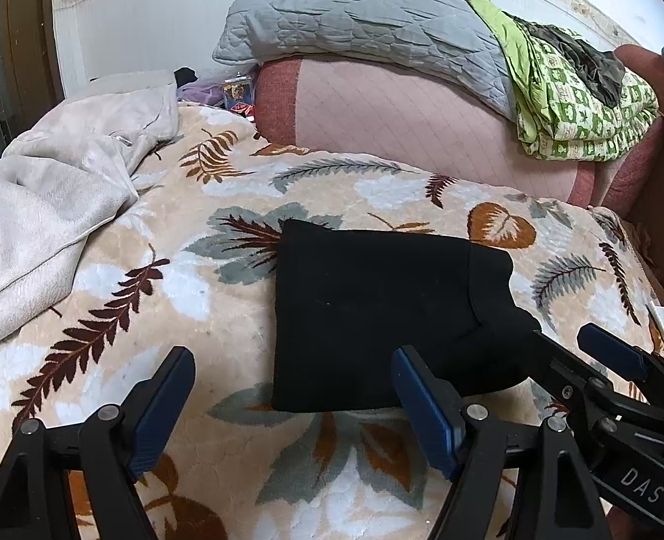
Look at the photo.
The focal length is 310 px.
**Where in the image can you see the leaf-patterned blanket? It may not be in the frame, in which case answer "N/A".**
(209, 439)

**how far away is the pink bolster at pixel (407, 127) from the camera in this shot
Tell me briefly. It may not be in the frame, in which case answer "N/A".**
It's about 0.514m away.

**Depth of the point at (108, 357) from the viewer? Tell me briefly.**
It's roughly 0.185m from the lens.

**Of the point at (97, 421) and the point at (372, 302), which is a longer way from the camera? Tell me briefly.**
The more distant is the point at (372, 302).

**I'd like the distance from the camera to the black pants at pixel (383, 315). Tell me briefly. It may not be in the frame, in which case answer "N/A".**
Looks like 0.211m.

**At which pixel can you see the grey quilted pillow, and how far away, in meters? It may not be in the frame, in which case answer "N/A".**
(358, 13), 0.398m

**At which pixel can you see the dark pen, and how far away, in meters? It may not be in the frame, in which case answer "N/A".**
N/A

